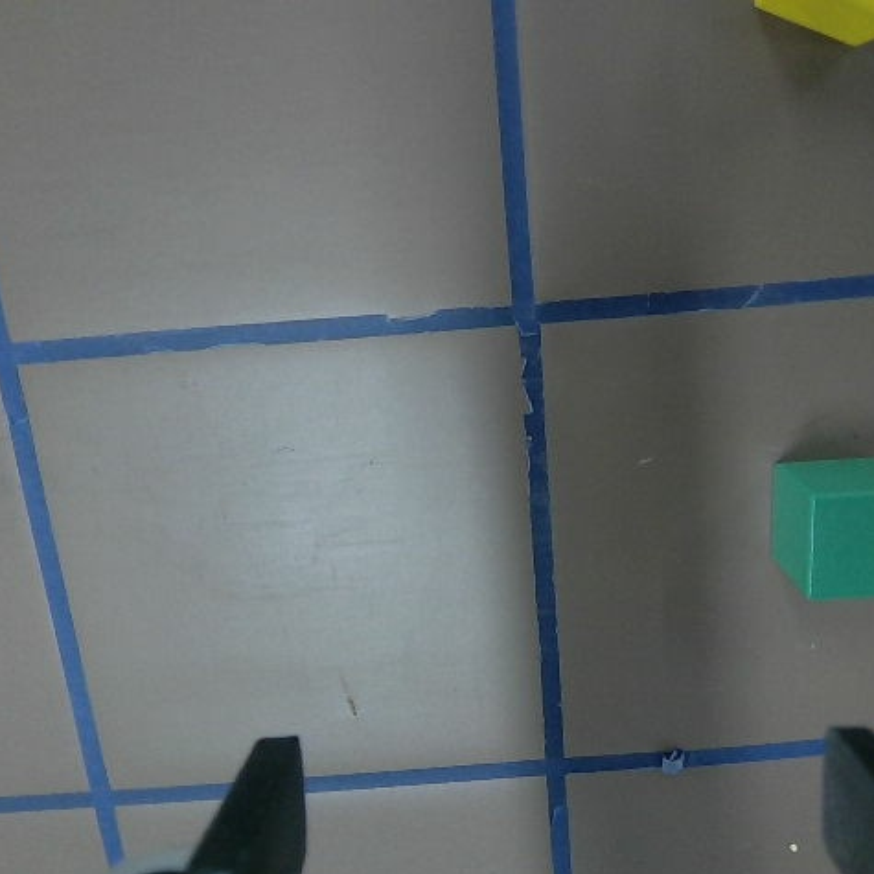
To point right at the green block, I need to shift 13.7 cm right and 0.4 cm up.
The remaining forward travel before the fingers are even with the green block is 20.4 cm.
